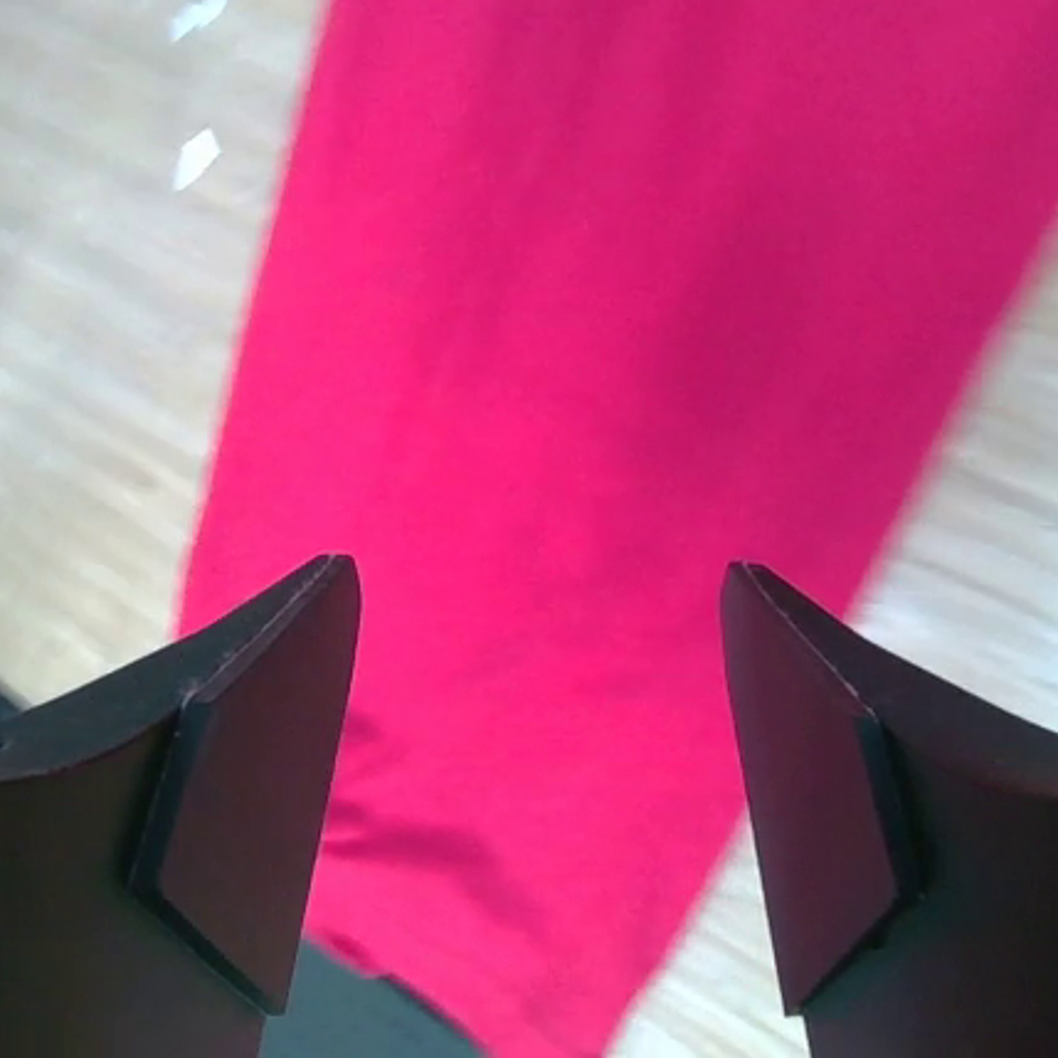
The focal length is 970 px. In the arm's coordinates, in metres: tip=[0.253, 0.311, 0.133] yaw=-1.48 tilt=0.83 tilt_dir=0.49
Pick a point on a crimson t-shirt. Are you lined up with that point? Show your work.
Crimson t-shirt: at (696, 245)
Going straight down, the gripper lands at: (710, 484)
Offset right in the image ≈ -0.005 m
Offset up in the image ≈ 0.061 m
Image right, in the arm's axes = (cos(yaw), sin(yaw)) = (cos(-1.48), sin(-1.48)) = (0.091, -0.996)
Image up, in the arm's axes = (-sin(yaw), cos(yaw)) = (0.996, 0.091)
Move = offset right * image right + offset up * image up = -0.005 * (0.091, -0.996) + 0.061 * (0.996, 0.091) = (0.060, 0.011) m
Goal = tip + move = (0.253, 0.311) + (0.060, 0.011) = (0.313, 0.322) m
Distance to move = sqrt(0.060^2 + 0.011^2) = 0.061 m
Lined up (within 0.02 m)? 0.061 >= 0.02, so no
